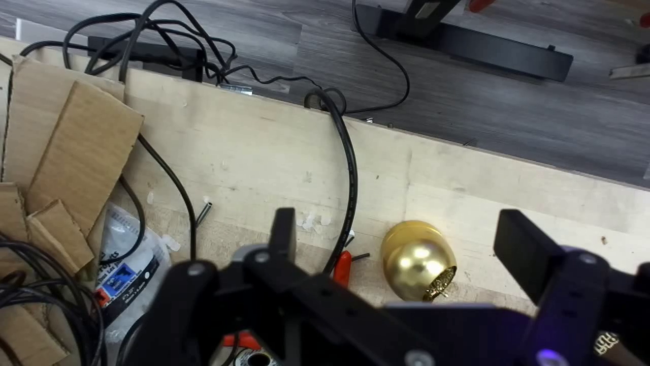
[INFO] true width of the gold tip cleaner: 6.5 cm.
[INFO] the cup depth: 35.4 cm.
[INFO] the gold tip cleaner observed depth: 31.9 cm.
